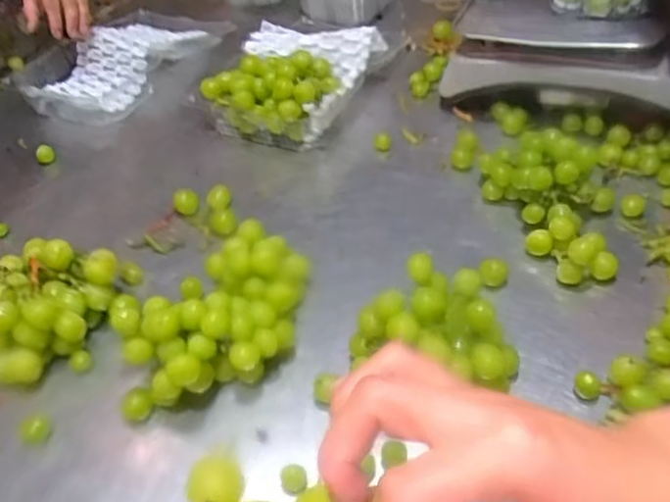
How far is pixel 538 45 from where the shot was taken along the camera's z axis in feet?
2.39

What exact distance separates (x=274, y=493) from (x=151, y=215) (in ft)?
1.32

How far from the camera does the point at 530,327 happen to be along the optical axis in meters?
0.59

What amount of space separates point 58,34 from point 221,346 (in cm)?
59.8

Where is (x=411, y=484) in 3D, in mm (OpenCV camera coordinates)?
(24, 72, 195)

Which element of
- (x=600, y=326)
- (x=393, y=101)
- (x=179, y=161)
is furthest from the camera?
(x=393, y=101)

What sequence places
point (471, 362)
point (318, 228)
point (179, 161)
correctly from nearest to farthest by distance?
point (471, 362) → point (318, 228) → point (179, 161)

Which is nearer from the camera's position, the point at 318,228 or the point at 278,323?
the point at 278,323

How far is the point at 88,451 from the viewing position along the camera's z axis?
54.1 centimetres

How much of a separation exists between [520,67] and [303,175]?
29.2cm

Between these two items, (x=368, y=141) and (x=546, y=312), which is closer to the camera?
(x=546, y=312)

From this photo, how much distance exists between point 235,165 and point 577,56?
421mm

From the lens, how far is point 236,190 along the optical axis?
77.9 cm

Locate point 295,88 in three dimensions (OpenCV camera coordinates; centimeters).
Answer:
(-4.6, -18.7, 73.2)

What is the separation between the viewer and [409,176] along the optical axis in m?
0.75

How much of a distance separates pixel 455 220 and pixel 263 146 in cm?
26.1

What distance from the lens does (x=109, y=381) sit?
60.7cm

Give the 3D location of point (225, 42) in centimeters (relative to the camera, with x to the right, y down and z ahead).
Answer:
(-17.1, -32.6, 99.5)

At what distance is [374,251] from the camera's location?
2.280 ft

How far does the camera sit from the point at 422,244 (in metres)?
0.68

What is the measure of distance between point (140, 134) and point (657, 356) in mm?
662

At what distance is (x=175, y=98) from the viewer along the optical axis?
94.2cm
